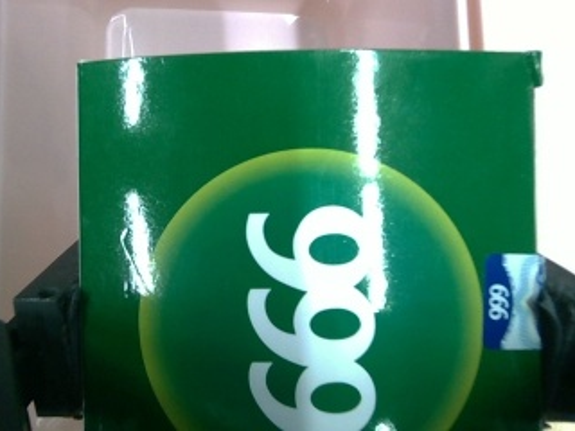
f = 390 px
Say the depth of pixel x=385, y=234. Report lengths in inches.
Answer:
2.6 in.
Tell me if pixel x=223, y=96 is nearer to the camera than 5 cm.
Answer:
No.
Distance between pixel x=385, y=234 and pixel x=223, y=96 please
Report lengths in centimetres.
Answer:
3.5 cm.
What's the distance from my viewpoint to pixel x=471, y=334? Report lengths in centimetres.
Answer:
6.9 cm.
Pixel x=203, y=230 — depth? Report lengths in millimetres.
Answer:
64 mm.
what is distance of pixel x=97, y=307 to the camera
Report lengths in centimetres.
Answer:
6.5 cm.
